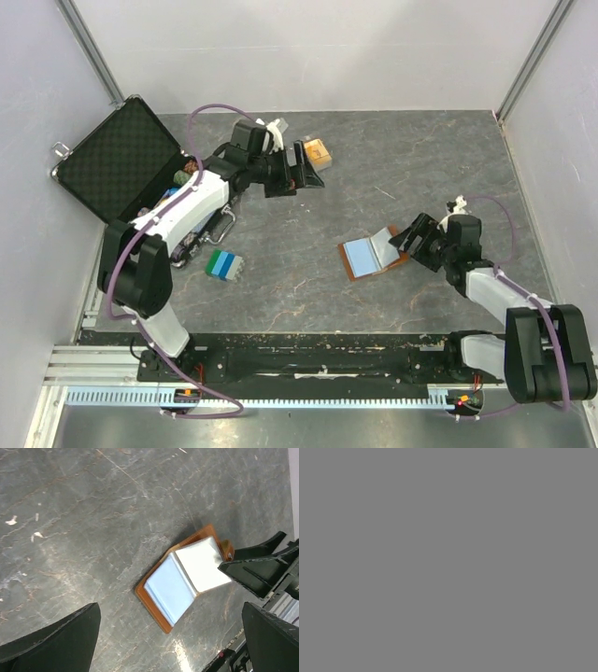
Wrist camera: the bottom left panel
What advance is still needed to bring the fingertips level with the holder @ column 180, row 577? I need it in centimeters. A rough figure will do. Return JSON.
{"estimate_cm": 17}
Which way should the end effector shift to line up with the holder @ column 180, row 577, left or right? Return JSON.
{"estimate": "right"}
